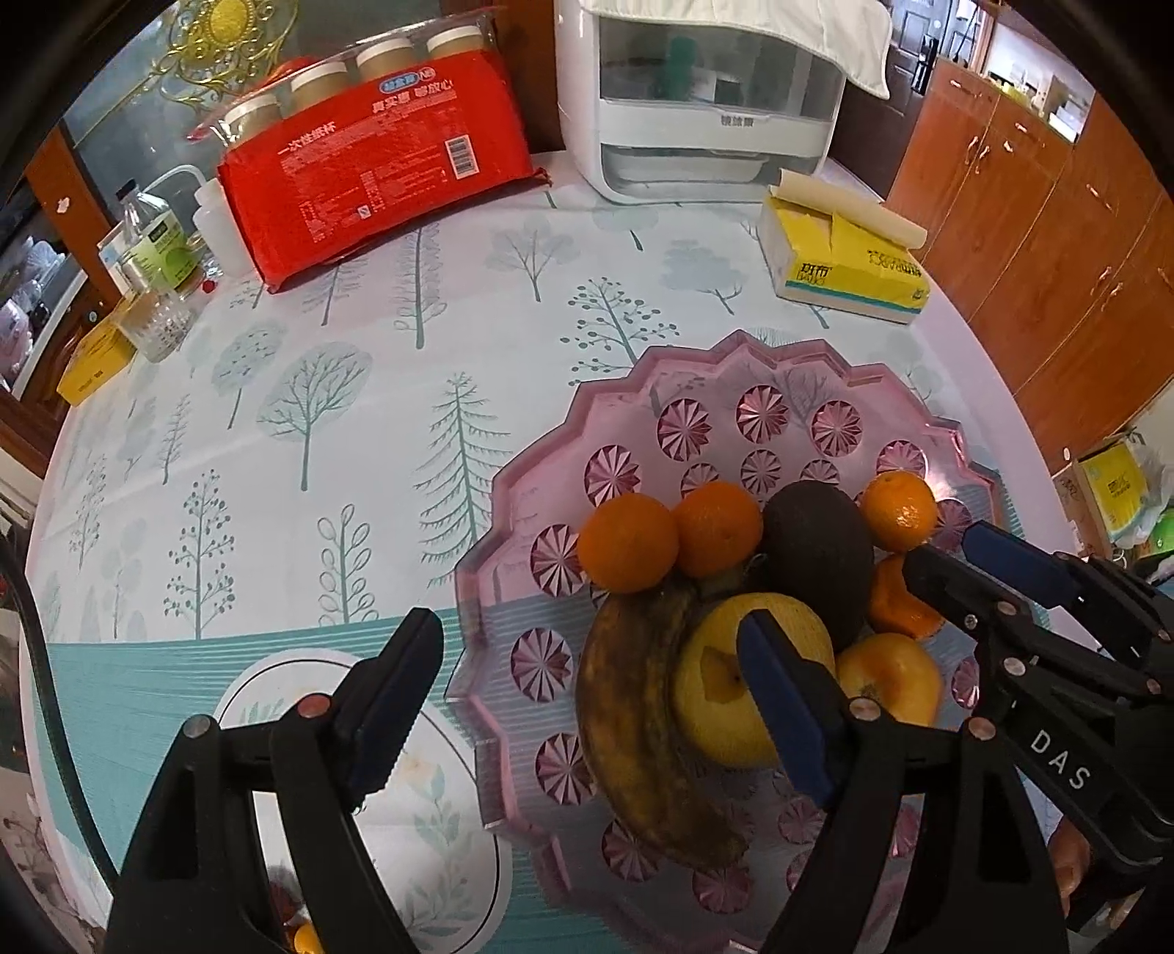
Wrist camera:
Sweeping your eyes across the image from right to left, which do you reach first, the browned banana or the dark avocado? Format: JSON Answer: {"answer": "the dark avocado"}
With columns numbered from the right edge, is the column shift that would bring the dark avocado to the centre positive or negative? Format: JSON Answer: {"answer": "positive"}
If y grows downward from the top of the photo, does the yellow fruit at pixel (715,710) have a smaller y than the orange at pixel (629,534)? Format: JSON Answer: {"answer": "no"}
